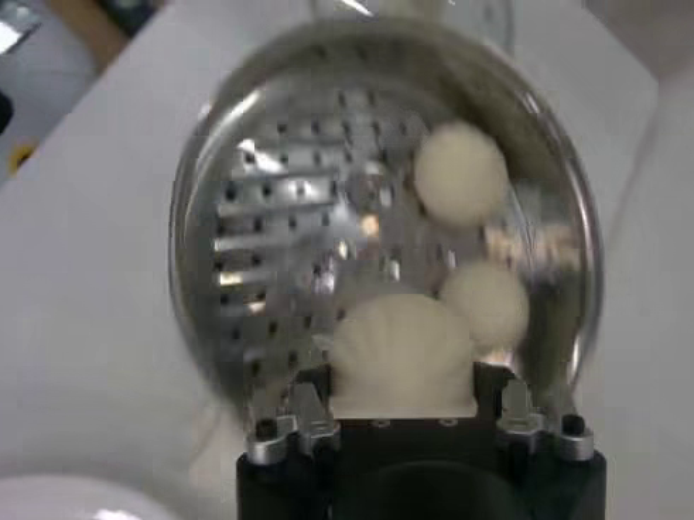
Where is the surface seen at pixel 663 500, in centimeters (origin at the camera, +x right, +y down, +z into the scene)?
(42.3, 32.2, 58.0)

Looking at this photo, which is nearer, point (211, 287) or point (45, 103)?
point (211, 287)

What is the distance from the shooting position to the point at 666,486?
1.920 feet

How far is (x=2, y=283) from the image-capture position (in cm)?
40.5

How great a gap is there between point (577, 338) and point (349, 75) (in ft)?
0.839

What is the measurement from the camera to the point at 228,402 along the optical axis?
288mm

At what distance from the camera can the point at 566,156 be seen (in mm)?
341

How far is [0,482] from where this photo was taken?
0.377 meters

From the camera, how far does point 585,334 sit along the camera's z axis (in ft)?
1.037

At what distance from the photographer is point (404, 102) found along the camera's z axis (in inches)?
14.95

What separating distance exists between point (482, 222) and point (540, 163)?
6.6 cm

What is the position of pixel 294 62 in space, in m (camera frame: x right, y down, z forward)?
(-0.034, -0.130, 0.313)

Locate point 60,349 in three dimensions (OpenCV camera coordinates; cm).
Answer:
(-24.2, 7.6, 41.0)

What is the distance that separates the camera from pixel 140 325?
1.414 feet

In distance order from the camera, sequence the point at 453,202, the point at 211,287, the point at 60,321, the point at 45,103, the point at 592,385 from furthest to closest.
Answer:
the point at 45,103 → the point at 592,385 → the point at 60,321 → the point at 453,202 → the point at 211,287

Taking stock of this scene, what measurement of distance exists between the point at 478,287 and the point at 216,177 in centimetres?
20.1

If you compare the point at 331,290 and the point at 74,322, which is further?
the point at 74,322

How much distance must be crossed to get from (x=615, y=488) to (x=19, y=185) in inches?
28.80

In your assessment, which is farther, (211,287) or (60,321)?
(60,321)

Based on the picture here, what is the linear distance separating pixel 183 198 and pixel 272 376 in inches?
5.07

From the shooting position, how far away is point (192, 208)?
30.9 centimetres

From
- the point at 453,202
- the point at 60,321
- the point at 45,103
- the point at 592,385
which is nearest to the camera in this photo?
the point at 453,202

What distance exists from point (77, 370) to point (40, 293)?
73mm
